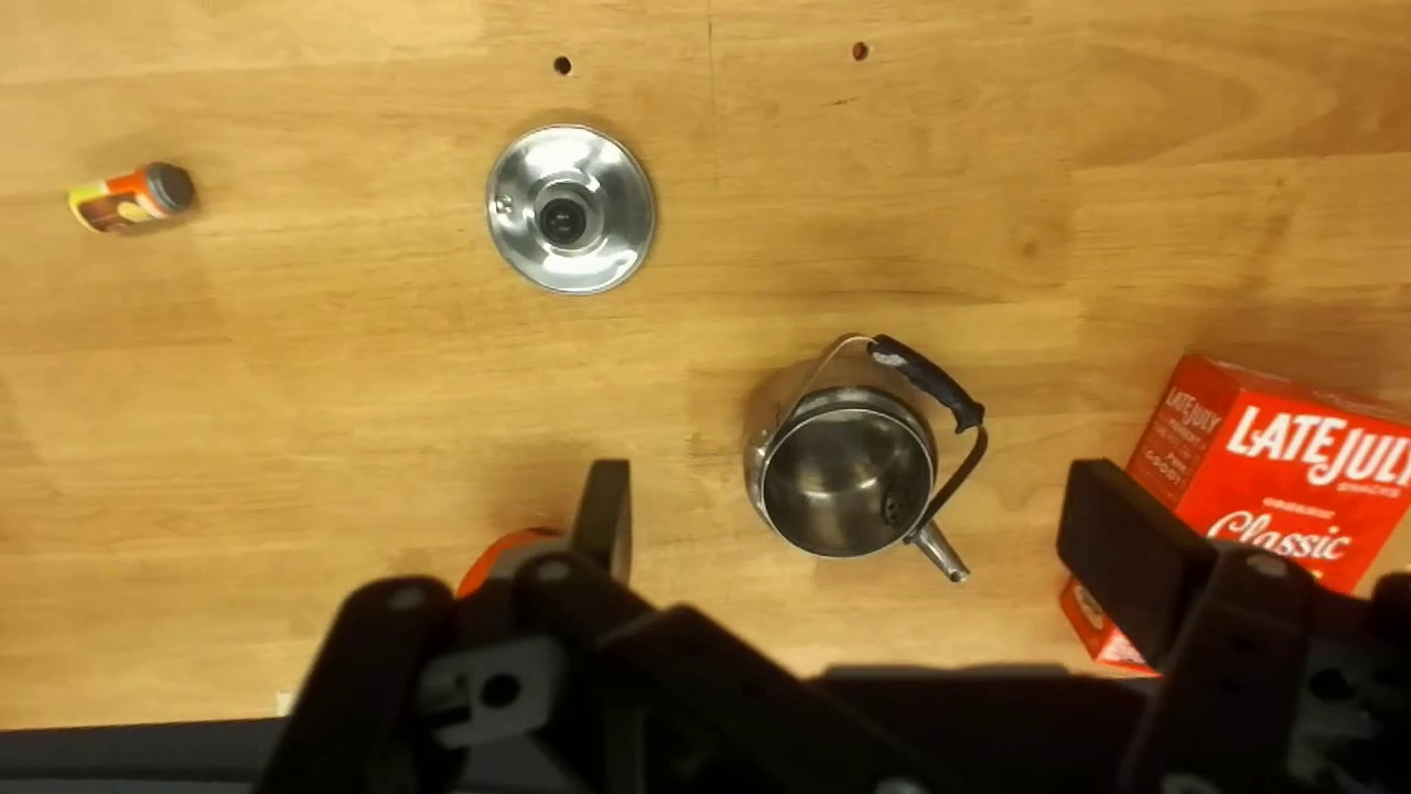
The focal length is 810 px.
1. how wide would u say the lid at pixel (529, 242) is
Round it.
9 centimeters
2. camera to the kettle at pixel (817, 497) distance pls
Round it.
49 centimeters
